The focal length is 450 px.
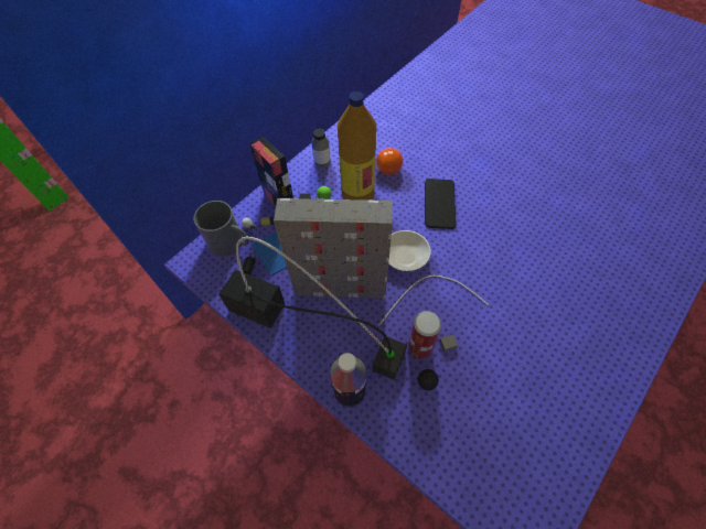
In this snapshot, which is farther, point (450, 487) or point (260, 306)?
point (260, 306)

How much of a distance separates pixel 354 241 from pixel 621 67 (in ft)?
3.95

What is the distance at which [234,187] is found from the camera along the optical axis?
1.57 metres

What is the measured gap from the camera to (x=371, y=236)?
82.5 cm

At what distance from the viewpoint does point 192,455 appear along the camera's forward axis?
60.31 inches

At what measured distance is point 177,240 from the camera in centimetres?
149.5

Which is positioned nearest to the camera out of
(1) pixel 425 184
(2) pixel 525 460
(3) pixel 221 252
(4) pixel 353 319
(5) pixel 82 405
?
(4) pixel 353 319

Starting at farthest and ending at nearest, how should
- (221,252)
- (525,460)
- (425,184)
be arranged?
(425,184) → (221,252) → (525,460)

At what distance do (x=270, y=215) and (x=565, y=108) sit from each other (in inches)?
36.84

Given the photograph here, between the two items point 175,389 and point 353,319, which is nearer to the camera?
point 353,319

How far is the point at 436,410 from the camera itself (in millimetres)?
906

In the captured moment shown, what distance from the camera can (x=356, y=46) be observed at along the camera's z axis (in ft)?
5.49

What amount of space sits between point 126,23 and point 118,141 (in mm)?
277

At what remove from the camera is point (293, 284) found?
100.0 centimetres

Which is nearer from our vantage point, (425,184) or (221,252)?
(221,252)

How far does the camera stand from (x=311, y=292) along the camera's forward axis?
1029 mm

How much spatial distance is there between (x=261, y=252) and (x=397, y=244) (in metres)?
0.33

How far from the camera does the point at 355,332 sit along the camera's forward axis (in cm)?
99.6

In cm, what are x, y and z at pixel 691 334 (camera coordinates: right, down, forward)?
(129.1, 26.7, 172.0)

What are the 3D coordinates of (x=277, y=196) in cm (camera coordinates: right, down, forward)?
(-18.8, -16.8, 111.8)

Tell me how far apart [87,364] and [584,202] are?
69.95 inches

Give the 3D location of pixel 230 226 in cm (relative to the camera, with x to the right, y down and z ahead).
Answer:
(-28.3, -8.8, 103.6)

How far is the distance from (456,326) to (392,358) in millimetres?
178
